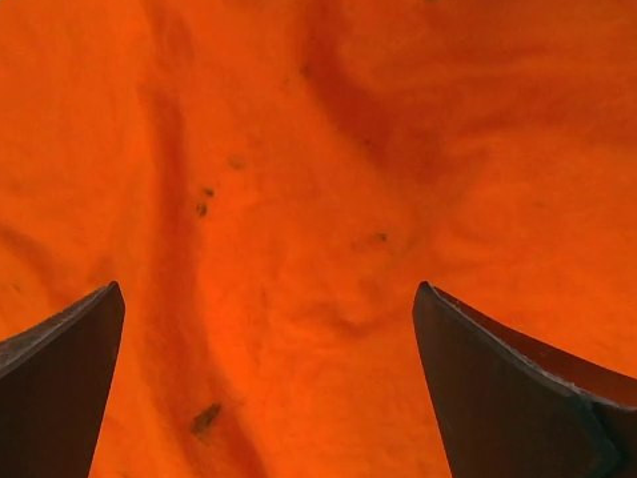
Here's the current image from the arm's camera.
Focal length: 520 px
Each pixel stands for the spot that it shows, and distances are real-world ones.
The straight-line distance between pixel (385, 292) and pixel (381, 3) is 12.8 cm.
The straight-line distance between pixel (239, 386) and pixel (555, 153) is 19.0 cm.
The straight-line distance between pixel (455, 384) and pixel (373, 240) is 12.9 cm.
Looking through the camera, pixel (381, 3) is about 21.6 cm away.
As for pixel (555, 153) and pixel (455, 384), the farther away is pixel (555, 153).
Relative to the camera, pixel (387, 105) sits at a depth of 22.9 cm.
